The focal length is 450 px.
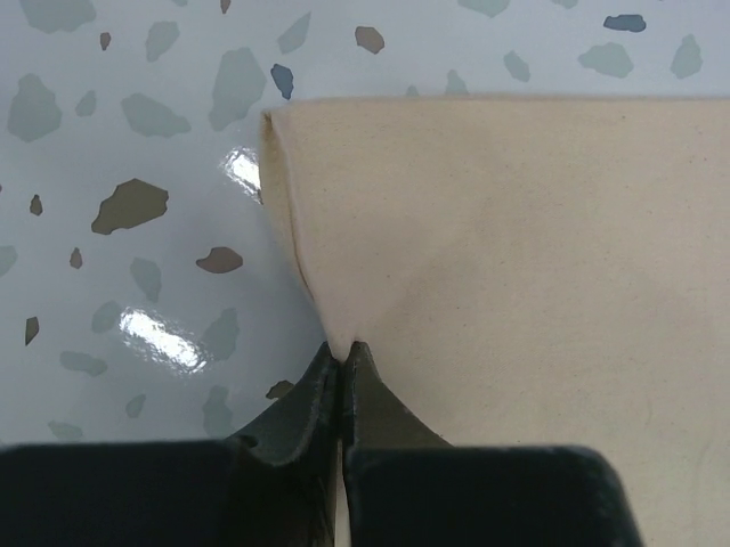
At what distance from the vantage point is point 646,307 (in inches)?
6.32

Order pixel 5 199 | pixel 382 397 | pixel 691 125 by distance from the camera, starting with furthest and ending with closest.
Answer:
pixel 691 125 → pixel 5 199 → pixel 382 397

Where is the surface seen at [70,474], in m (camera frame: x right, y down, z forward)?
(-0.022, 0.014, 0.032)

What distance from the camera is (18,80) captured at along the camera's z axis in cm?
13.3

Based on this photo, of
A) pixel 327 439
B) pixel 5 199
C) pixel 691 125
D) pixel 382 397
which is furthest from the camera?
pixel 691 125

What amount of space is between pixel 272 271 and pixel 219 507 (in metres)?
0.119

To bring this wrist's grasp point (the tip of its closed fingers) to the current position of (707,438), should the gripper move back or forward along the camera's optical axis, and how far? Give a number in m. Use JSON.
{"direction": "forward", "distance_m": 0.019}

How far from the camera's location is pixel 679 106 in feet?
0.525

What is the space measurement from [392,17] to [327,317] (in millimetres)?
102

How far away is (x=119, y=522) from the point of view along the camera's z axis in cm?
3.0

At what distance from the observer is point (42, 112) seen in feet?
0.440

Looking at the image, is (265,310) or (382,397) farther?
(265,310)

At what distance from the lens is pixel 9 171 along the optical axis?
134 mm

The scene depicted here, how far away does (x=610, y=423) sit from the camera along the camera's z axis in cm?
16.2

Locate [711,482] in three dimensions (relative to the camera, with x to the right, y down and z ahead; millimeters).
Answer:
(130, 79, 169)

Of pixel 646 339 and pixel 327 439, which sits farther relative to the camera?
pixel 646 339

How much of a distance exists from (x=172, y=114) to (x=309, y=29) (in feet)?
0.169

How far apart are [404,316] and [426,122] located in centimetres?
6.6

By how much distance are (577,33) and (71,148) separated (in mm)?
173

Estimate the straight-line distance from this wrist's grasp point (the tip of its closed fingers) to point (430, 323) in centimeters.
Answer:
3.0

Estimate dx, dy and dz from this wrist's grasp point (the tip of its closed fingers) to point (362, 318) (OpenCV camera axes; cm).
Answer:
(0.5, -1.1, 0.1)

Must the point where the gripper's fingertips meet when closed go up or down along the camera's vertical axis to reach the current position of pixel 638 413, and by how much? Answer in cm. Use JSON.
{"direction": "down", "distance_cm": 2.6}

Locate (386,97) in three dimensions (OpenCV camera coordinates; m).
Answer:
(0.005, -0.060, 0.147)

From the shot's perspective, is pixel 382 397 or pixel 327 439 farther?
pixel 382 397

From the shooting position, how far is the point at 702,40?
161 millimetres

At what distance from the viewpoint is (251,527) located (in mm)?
39
